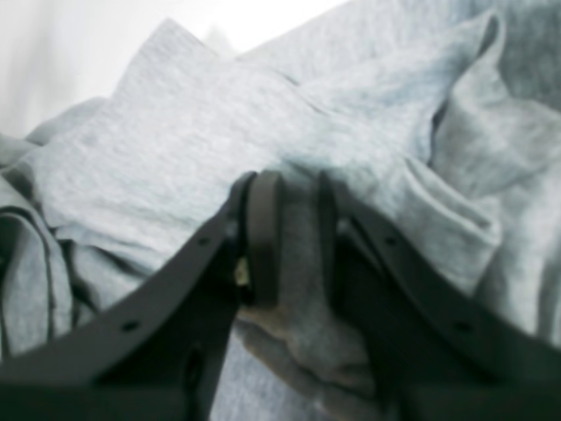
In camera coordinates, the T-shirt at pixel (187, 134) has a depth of fourteen centimetres.
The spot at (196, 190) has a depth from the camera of fourteen centimetres.
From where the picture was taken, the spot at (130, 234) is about fourteen centimetres away.
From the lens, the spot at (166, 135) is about fourteen centimetres away.
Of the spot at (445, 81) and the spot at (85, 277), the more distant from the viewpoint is the spot at (85, 277).
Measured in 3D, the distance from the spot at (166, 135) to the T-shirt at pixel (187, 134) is one centimetre.
